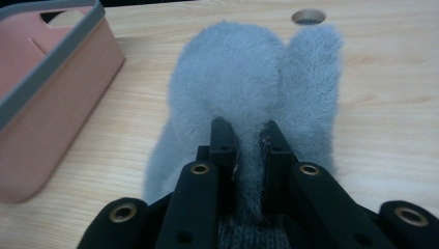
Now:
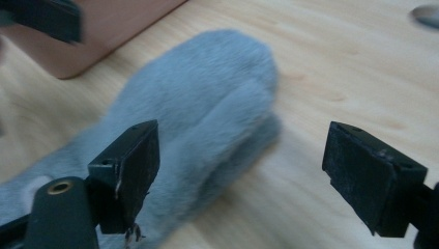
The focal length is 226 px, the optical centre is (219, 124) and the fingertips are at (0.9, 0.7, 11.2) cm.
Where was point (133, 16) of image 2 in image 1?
[77, 105]
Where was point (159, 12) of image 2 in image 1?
[99, 92]
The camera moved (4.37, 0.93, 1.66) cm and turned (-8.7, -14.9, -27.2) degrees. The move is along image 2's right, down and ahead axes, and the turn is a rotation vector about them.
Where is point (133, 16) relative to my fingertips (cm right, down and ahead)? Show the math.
Match in image 1: (77, 105)
Lens distortion: small
Without the rotation = (77, 105) rotated by (8.7, 14.9, 27.2) degrees = (172, 29)
Disparity in x = 172 - 133 = 39 px
Pixels from centre = 172 - 219 = -47 px
Depth = (focal length * move right - pixels from centre * move ahead) / disparity = (226 * 4.37 - (-47) * 1.66) / 39 = (987.62 - (-78.02)) / 39 = 1065.64 / 39 = 27.3 cm
Right of the camera = (x - centre x) * depth / focal length = (133 - 219) * 27.3 / 226 = -10.4 cm
Down from the camera = (y - centre y) * depth / focal length = (16 - 124) * 27.3 / 226 = -13.0 cm
From the fingertips = (right, down, depth) - fingertips = (-10.4, -13.0, 27.3) - (0.9, 0.7, 11.2) = (-11.3, -13.7, 16.1) cm
Between the fingers? no
